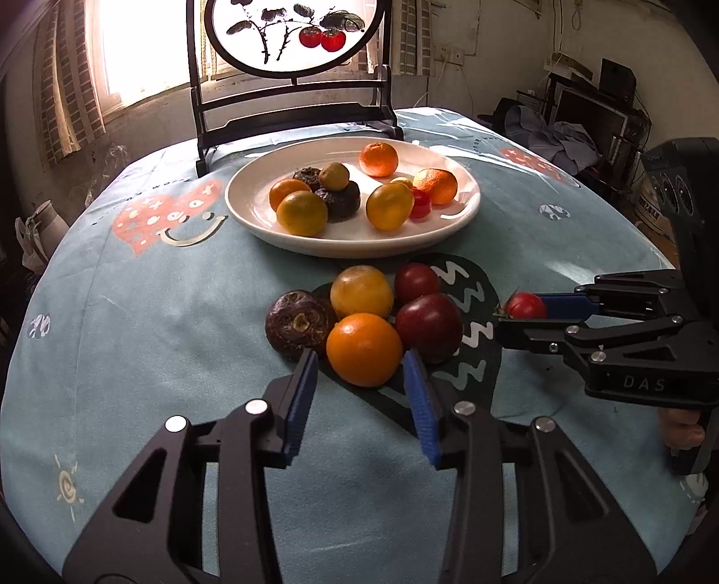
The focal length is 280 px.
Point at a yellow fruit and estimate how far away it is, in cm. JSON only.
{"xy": [360, 289], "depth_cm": 15.6}
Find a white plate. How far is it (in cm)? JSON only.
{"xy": [253, 187], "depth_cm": 27.3}
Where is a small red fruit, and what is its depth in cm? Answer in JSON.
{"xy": [525, 305], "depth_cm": 13.9}
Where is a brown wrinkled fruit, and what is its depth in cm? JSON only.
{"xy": [298, 323], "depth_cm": 15.0}
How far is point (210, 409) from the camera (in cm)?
12.7
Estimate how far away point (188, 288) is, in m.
0.19
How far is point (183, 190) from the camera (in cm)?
30.2
